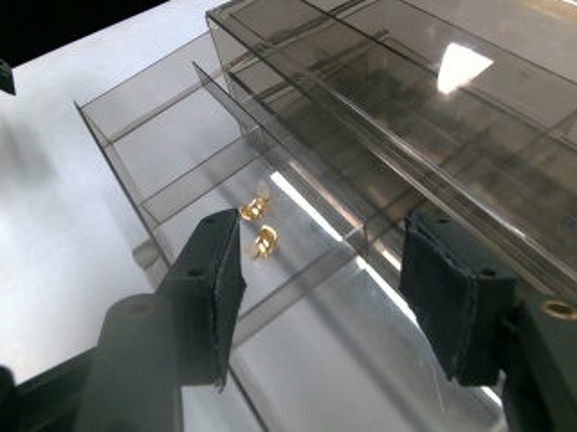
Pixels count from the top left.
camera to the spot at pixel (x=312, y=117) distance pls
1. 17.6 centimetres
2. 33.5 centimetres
1. 17.6 centimetres
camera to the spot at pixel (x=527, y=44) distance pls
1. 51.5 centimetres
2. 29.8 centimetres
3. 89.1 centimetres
2. 29.8 centimetres
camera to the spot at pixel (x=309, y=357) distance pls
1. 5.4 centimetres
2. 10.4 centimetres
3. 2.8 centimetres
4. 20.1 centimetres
4. 20.1 centimetres
